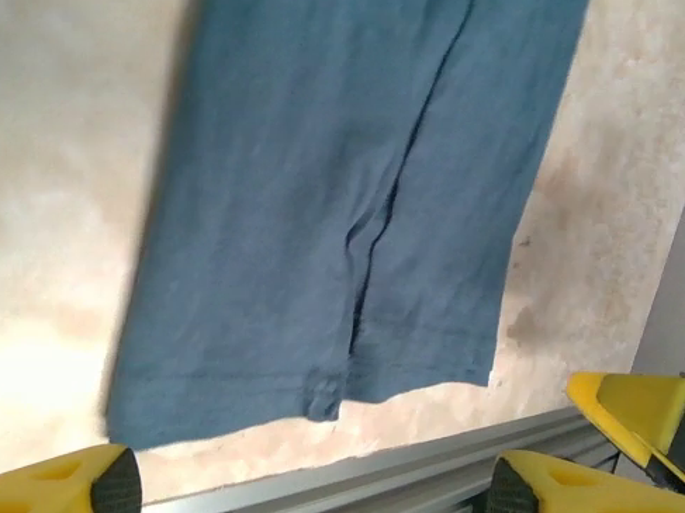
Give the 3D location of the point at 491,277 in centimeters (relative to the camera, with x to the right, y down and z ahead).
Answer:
(8.6, 1.2, 32.5)

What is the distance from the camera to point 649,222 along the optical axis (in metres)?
0.556

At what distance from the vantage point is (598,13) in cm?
35.5

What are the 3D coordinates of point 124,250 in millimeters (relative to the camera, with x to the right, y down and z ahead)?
(-64, -2, 158)

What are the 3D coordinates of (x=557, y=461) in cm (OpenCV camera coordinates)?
(3.3, 3.2, 8.7)

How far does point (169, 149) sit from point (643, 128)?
1.445ft

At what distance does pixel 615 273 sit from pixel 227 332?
0.435 meters

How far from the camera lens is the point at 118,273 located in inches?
6.23

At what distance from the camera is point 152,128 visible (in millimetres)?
156

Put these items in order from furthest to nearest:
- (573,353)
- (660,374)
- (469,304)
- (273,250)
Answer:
(660,374) > (573,353) > (469,304) > (273,250)

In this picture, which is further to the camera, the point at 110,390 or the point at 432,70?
the point at 432,70

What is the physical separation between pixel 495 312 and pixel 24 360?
0.847 feet

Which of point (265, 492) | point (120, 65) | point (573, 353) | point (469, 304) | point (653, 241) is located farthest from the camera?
point (653, 241)

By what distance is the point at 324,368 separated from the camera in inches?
8.90

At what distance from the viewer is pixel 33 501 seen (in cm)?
6.8

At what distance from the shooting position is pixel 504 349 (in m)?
0.376

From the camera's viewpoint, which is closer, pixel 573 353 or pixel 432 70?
pixel 432 70

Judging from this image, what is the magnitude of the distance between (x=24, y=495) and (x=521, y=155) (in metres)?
0.303

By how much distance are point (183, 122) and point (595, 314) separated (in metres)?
0.447

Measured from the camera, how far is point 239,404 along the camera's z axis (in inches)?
7.71

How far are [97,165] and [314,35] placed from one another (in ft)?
0.283

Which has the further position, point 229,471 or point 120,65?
point 229,471

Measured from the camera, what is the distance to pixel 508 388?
0.398 meters
